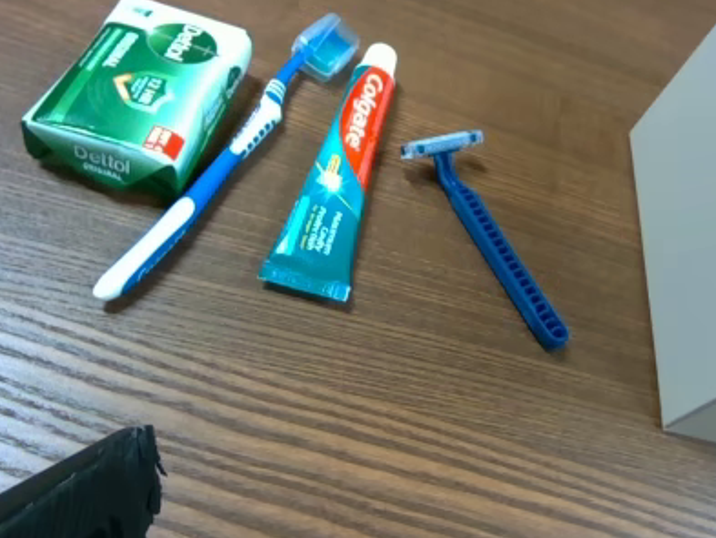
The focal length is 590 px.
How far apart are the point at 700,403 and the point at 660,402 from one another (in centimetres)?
2.6

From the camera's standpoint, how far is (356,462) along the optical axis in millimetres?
206

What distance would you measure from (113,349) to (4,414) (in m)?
0.034

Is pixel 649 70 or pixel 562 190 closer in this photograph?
pixel 562 190

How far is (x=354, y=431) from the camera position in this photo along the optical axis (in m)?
0.211

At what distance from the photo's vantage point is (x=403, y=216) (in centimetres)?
26.7

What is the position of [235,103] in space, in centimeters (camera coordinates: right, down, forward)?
(-5.5, -7.7, 28.2)

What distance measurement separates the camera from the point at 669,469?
8.86 inches

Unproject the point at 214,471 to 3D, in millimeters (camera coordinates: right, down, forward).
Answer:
(-44, 64, 197)

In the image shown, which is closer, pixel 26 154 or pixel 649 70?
pixel 26 154

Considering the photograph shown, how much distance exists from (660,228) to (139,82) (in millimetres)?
240

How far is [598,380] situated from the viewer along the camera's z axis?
9.47 inches

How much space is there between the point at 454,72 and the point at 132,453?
28.9cm

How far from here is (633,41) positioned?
0.397 meters

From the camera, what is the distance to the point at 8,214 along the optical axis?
0.231 m

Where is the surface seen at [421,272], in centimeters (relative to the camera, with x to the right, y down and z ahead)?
(2.8, 0.1, 25.3)

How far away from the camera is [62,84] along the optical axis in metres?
0.235

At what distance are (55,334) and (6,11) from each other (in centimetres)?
16.5

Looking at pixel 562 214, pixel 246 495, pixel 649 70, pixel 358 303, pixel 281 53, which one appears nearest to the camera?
pixel 246 495

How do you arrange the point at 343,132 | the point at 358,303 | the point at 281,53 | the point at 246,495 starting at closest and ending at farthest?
the point at 246,495 < the point at 358,303 < the point at 343,132 < the point at 281,53

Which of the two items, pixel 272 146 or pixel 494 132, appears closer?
pixel 272 146

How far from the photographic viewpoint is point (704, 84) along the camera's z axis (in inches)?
10.26

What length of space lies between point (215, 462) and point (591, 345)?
0.157m
